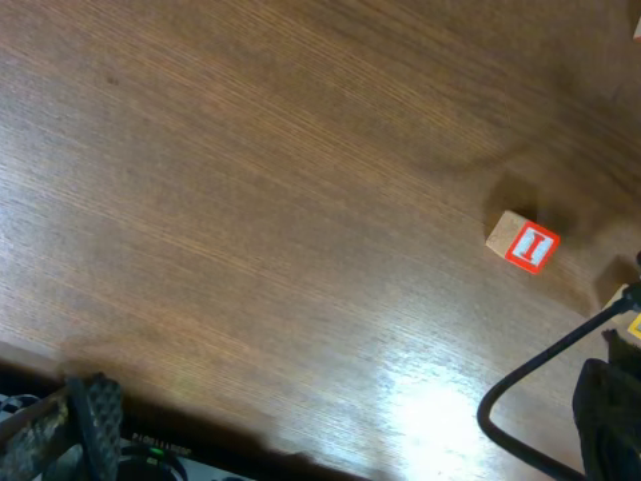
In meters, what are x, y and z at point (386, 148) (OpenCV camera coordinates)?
(0.045, -0.062, 0.293)

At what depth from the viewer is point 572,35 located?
0.28 m

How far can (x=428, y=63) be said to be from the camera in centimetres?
27.7

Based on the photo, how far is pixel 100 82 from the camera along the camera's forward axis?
269 millimetres

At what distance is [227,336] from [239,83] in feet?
0.59

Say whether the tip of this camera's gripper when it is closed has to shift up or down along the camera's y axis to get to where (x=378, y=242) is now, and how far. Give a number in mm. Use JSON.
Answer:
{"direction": "up", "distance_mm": 32}

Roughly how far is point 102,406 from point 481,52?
0.29 m

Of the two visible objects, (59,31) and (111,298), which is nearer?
(59,31)

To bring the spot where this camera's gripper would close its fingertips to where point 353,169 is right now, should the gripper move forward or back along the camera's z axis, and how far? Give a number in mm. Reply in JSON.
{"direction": "forward", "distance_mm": 201}

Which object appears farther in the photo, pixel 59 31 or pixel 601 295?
pixel 601 295

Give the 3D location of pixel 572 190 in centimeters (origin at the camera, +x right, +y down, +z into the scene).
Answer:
(18.5, -3.7, 31.1)

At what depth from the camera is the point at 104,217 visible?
0.29m

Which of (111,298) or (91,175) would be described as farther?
(111,298)

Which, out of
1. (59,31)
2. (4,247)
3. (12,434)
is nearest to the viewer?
(12,434)

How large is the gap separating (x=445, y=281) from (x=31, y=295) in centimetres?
29.9

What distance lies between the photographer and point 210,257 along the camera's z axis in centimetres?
30.9

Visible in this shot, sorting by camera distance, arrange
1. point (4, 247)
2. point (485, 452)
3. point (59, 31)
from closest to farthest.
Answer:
1. point (59, 31)
2. point (4, 247)
3. point (485, 452)

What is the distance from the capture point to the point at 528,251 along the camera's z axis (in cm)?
29.1

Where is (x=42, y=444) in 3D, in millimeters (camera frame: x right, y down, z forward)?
(-43, 32, 68)

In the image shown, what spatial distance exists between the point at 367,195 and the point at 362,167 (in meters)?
0.02

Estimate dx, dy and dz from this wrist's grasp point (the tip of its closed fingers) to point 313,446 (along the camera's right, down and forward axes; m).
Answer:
(-0.008, 0.141, 0.272)

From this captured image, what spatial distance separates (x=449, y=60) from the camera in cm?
27.8

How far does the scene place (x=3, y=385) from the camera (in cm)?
32.2

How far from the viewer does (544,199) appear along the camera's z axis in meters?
0.31

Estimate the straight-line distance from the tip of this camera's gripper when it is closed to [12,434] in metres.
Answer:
0.06

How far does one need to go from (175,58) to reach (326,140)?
0.10 m

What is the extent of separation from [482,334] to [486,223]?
3.67 inches
